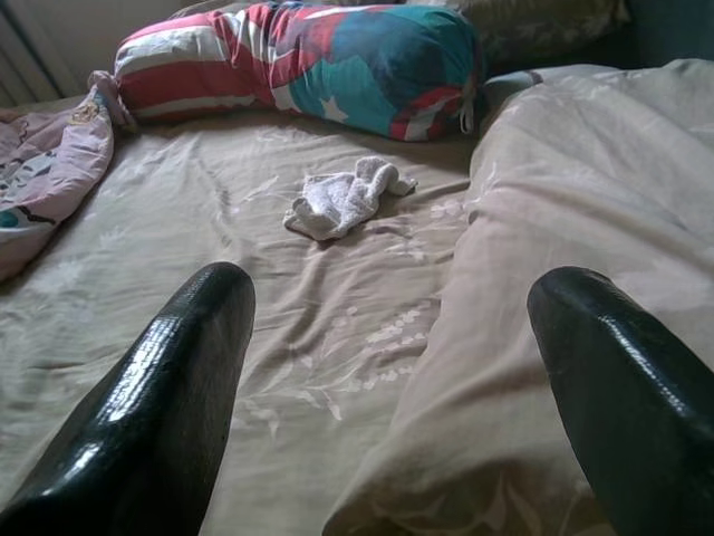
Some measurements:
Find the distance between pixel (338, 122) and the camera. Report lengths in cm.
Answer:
79.7 cm
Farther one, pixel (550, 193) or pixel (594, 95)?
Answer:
pixel (594, 95)
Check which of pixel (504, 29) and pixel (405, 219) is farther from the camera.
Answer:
pixel (504, 29)
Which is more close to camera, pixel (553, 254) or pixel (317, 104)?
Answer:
pixel (553, 254)
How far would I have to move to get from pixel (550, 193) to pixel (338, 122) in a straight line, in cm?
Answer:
48.4 cm
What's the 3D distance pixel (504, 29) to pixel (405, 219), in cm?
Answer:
46.5 cm
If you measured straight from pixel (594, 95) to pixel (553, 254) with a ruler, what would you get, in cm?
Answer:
30.4 cm
